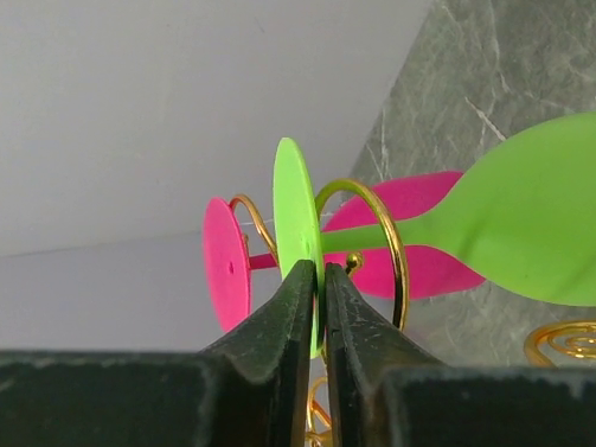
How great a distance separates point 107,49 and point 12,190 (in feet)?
0.662

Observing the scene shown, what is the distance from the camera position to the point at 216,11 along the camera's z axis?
0.463 m

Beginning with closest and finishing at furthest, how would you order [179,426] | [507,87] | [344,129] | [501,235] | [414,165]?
[179,426]
[501,235]
[507,87]
[414,165]
[344,129]

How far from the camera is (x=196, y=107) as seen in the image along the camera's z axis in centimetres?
54.1

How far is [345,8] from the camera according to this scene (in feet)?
1.686

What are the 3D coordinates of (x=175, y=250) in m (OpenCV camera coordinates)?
(-0.171, 0.038, 0.664)

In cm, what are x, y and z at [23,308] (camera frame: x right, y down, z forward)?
(-31.6, 9.8, 55.1)

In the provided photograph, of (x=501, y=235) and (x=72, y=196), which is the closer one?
(x=501, y=235)

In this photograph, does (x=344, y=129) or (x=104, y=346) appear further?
(x=344, y=129)

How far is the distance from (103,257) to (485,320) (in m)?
0.487

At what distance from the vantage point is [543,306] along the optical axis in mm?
458

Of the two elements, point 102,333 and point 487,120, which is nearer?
point 487,120

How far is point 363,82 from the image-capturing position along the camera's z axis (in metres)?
0.607

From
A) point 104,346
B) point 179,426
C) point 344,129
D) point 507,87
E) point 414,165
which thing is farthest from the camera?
point 344,129

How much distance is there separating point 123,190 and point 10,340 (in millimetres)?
207

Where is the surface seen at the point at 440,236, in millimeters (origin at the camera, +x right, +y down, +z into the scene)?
(53, 5, 170)

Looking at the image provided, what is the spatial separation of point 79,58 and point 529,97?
0.441 meters

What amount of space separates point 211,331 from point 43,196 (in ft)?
0.836

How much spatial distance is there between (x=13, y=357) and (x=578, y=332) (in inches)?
14.13

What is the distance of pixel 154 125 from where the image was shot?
0.537 metres

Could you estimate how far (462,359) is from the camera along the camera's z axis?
56.8cm

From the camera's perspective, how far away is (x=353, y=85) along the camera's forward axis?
0.606 meters

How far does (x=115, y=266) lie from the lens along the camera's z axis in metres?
0.621
